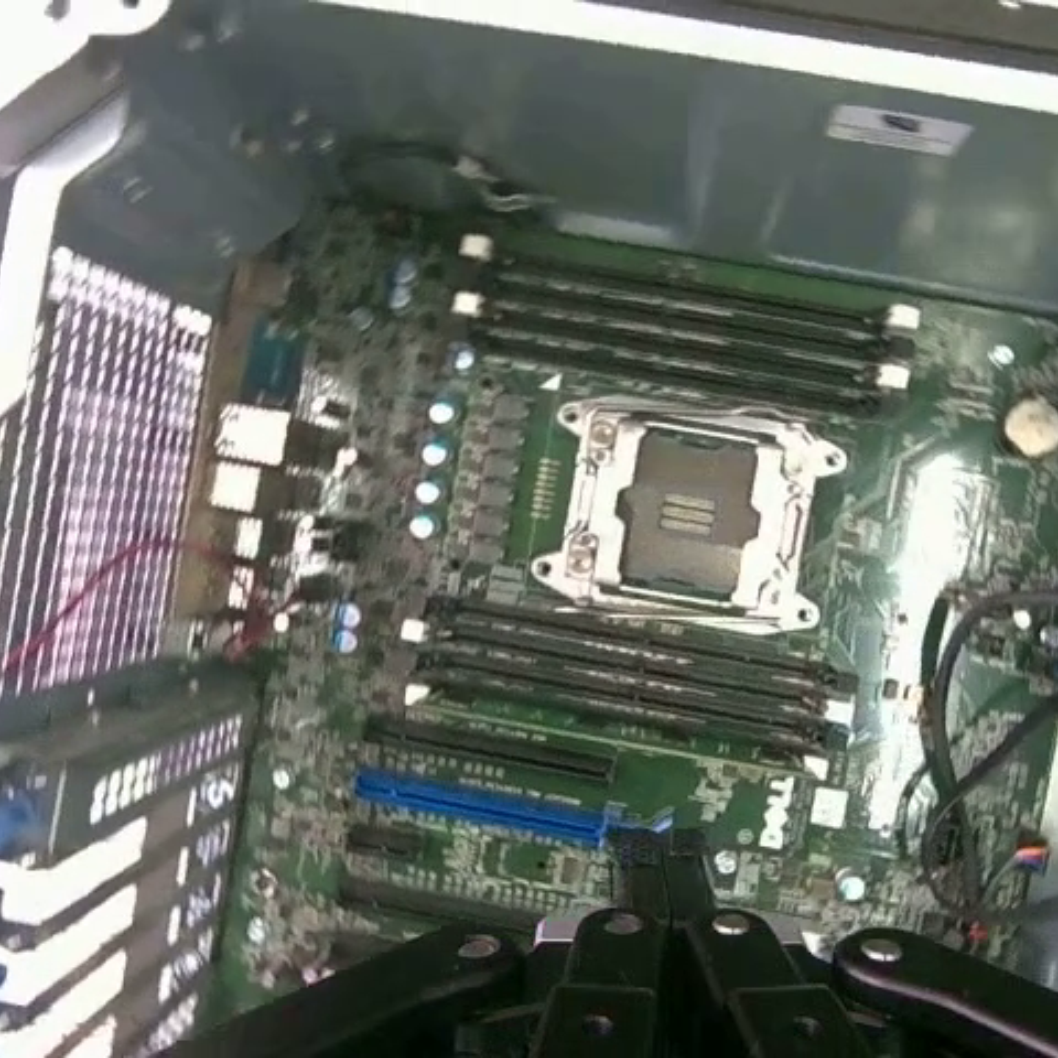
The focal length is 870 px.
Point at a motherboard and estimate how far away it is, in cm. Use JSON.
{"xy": [644, 508], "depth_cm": 30.9}
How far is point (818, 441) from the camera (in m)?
0.307
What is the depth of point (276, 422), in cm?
28.9
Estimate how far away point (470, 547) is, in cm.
31.2
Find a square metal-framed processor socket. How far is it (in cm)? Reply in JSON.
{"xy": [693, 497], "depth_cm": 30.9}
